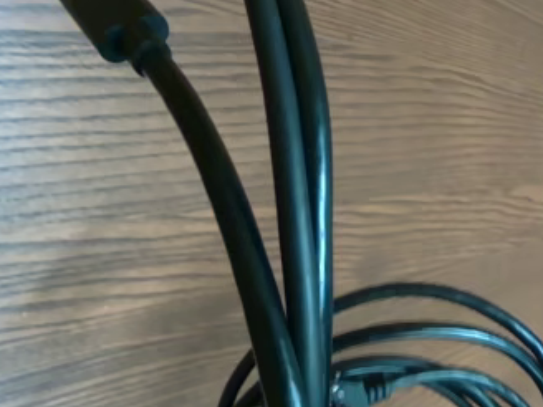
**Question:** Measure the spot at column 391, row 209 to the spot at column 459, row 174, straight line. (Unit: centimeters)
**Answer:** 12.0 centimeters

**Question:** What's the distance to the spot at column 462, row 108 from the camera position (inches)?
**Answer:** 21.2 inches

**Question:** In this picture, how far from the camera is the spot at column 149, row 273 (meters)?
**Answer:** 0.313 meters

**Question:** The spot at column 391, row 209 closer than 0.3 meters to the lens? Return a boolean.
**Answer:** false

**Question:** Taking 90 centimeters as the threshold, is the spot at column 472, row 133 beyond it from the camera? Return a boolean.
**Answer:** false

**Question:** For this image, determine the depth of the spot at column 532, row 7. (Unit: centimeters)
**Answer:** 63.9 centimeters

